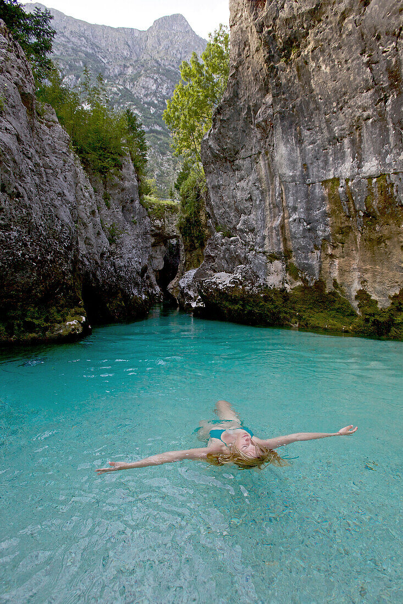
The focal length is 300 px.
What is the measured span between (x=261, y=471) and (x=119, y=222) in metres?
13.4

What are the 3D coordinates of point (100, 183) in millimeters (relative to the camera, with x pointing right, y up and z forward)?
(-4615, 5460, 13766)

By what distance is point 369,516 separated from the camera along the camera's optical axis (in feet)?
7.48

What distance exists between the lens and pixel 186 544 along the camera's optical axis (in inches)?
81.6

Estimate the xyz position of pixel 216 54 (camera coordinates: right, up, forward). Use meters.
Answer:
(0.96, 16.06, 19.42)

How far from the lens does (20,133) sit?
320 inches

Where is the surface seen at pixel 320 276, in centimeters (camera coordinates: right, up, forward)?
(393, 84, 989)

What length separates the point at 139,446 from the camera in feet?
10.8

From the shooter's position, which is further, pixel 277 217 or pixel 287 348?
pixel 277 217

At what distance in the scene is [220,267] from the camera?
45.2ft

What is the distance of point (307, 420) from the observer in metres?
3.87

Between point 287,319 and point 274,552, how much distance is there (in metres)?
9.43

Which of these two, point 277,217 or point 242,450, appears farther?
point 277,217

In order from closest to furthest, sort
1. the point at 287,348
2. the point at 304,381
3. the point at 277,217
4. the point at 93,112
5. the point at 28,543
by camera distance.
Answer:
the point at 28,543, the point at 304,381, the point at 287,348, the point at 277,217, the point at 93,112

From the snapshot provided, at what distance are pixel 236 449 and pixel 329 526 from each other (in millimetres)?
960

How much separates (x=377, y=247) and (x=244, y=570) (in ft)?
28.5

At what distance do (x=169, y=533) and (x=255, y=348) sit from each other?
6013 millimetres

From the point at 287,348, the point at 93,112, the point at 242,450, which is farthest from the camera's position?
the point at 93,112

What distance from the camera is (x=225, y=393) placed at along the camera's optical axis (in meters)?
4.86

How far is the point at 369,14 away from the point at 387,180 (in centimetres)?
406

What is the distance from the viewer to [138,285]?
15.2m

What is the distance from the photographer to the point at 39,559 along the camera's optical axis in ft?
6.31

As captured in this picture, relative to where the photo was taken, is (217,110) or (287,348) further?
(217,110)
